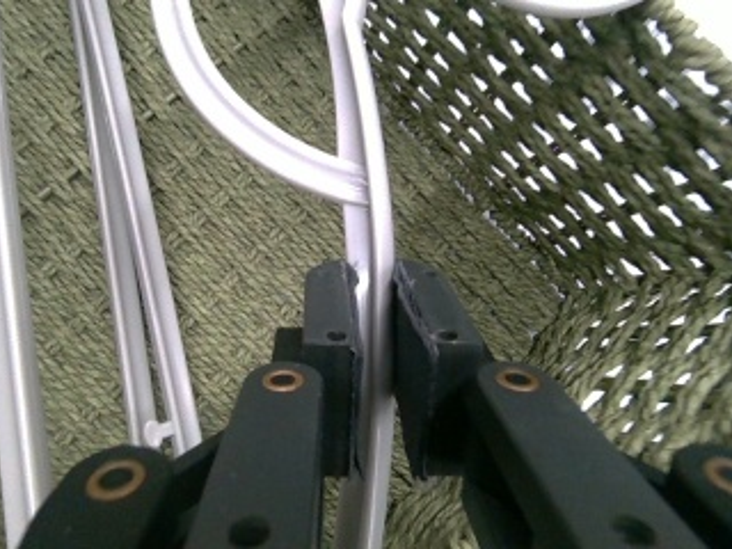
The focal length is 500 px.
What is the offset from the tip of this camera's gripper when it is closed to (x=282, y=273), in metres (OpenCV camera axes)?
(-0.034, -0.008, 0.088)

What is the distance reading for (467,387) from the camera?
3.02 inches

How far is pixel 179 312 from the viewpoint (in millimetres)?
188

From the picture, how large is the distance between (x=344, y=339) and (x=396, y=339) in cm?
2.0

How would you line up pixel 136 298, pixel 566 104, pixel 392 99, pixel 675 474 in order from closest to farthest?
pixel 675 474 → pixel 566 104 → pixel 136 298 → pixel 392 99

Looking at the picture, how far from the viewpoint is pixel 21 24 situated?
18.8 centimetres

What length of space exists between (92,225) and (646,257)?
0.206m

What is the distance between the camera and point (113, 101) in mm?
188

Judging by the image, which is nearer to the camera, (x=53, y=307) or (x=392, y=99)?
(x=53, y=307)

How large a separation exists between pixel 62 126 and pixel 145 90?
3.6cm

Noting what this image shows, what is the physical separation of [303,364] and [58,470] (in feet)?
0.487

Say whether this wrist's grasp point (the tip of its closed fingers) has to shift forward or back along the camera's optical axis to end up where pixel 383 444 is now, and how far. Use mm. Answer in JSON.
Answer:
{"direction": "back", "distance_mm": 18}

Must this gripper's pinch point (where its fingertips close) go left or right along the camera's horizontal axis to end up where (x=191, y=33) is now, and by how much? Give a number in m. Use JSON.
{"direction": "left", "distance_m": 0.032}

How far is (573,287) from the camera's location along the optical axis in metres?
0.230

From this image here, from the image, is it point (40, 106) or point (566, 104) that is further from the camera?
point (40, 106)

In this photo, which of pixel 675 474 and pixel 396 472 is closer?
pixel 675 474

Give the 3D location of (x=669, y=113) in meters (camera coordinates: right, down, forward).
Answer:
(0.081, -0.043, 0.140)

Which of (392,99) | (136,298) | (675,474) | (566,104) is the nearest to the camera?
(675,474)

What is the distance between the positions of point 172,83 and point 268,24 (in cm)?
5.2

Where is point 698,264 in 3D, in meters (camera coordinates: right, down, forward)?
(0.109, -0.003, 0.172)

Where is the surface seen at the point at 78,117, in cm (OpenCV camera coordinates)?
(-11.6, -6.3, 19.0)

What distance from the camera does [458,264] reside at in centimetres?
22.7

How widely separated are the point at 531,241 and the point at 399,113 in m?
0.084

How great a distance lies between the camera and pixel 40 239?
178mm

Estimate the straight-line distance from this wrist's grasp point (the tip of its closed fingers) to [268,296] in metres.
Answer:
0.093

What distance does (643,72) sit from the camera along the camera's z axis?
137mm

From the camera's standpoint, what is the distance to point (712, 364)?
135 mm
